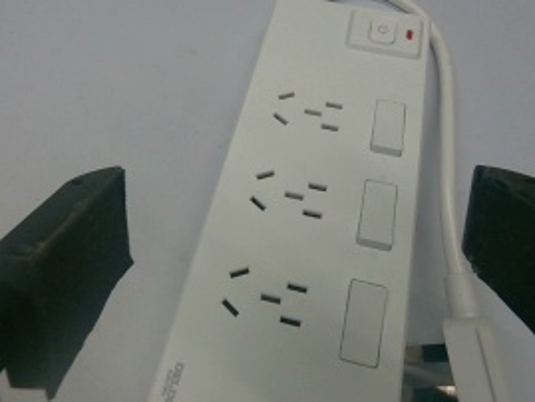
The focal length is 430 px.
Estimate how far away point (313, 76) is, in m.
0.22
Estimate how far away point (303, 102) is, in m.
0.21
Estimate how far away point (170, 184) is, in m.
0.22
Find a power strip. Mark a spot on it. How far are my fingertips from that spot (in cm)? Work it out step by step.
Where the fingertips would meet: pixel (290, 187), depth ≈ 11.2 cm
Power strip: pixel (289, 327), depth ≈ 16.0 cm
Ahead = object depth − fingertip depth = 16.0 − 11.2 = 4.8 cm
Right of the fingertips ≈ 0.4 cm
Down from the fingertips ≈ 5.4 cm
Straight-line distance = √(ahead² + right² + down²) = √(4.8² + 0.4² + 5.4²) = 7.2 cm
